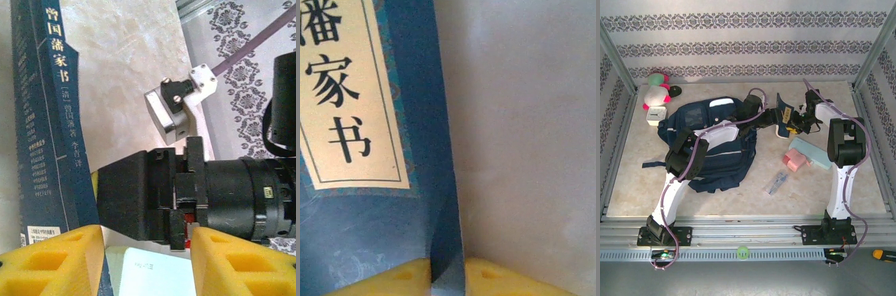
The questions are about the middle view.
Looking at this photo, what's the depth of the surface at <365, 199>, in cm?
9.2 cm
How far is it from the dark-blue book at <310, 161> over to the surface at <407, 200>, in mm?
33 mm
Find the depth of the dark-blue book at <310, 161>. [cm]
9.5 cm
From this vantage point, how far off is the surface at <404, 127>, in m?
0.079 m
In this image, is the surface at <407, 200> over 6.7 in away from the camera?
no
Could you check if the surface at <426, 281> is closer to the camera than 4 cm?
no
